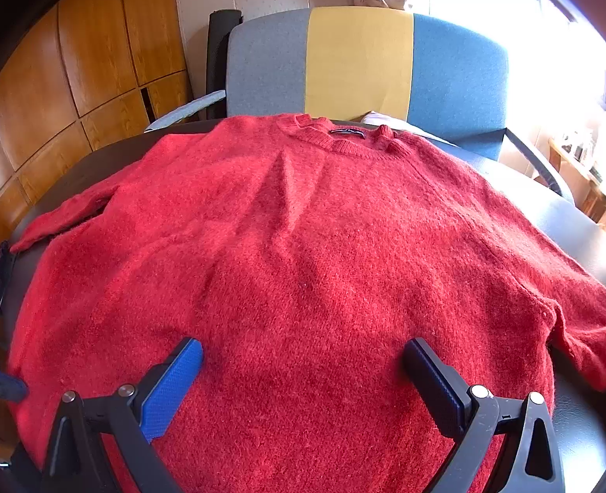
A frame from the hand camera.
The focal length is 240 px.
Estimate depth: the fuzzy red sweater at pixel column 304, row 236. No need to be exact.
15 cm, roughly.
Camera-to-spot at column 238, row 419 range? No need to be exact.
Depth: 8 cm.
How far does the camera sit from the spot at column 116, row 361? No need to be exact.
Estimated at 10 cm.
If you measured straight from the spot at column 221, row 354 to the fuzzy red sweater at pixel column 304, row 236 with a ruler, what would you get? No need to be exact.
I'd say 8 cm.
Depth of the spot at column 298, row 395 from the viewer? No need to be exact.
That's 9 cm.
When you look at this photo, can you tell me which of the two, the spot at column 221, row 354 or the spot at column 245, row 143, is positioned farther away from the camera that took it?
Probably the spot at column 245, row 143.
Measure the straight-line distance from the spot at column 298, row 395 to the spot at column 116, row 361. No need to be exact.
About 11 cm, straight-line.
